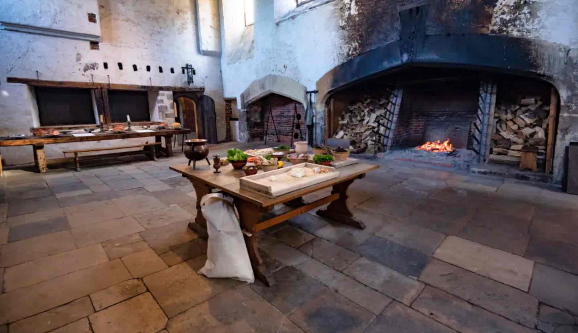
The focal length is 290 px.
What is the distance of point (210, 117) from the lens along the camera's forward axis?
9852 millimetres

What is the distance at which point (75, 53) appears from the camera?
715 cm

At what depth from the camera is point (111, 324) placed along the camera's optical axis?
1818mm

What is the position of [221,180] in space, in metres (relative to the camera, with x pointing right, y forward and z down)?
(-0.59, 2.51, 0.12)

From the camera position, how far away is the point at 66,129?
288 inches

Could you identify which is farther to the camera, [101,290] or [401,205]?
[401,205]

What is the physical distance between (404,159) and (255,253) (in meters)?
4.93

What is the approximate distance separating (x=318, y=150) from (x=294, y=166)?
0.63 metres

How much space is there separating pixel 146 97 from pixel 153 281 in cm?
794

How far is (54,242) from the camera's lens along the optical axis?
2904mm

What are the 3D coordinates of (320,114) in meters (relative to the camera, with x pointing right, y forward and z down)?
(0.83, 7.42, -1.35)

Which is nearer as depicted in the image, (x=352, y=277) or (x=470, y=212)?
(x=352, y=277)

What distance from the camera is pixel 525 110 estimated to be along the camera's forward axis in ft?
16.6

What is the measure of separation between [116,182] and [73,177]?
1.09 meters

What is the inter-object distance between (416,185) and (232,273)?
347 cm

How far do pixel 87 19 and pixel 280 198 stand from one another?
7.92 meters

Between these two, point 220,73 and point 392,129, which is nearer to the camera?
point 392,129

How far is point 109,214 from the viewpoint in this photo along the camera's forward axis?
362 centimetres

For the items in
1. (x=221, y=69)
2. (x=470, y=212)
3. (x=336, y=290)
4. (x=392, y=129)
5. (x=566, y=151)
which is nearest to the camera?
(x=336, y=290)

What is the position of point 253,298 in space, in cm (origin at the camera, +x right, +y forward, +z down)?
(-25, 204, 94)

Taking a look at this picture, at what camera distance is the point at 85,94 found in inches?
305

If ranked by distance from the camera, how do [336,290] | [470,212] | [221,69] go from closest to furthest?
1. [336,290]
2. [470,212]
3. [221,69]

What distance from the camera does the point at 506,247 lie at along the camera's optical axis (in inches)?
105
